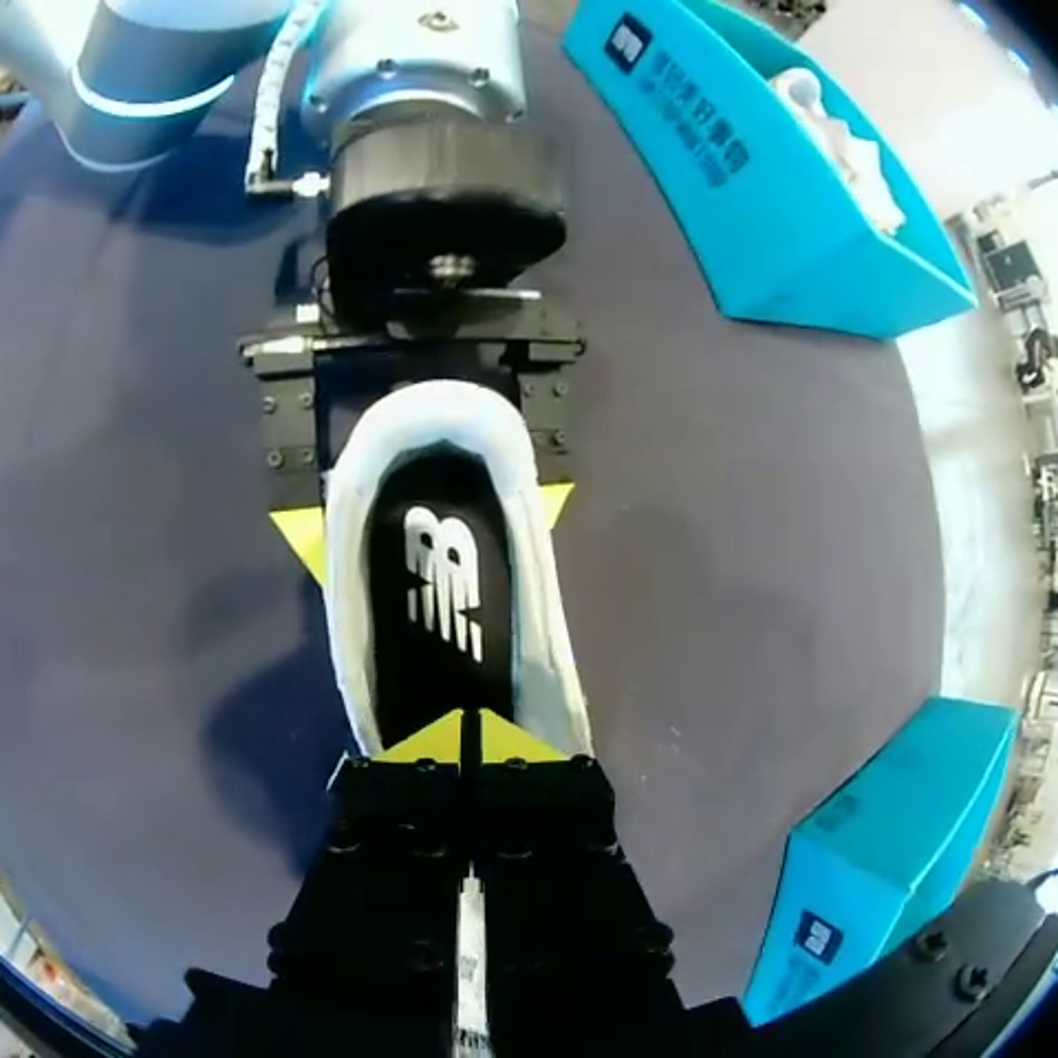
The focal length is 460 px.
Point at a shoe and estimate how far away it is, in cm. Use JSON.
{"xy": [446, 618], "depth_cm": 17.8}
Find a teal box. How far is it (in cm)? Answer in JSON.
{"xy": [779, 232], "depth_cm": 18.6}
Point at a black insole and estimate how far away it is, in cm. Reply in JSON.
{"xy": [435, 534], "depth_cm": 17.8}
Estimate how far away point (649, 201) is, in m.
0.259
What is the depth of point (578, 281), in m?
0.242
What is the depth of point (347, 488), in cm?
12.8
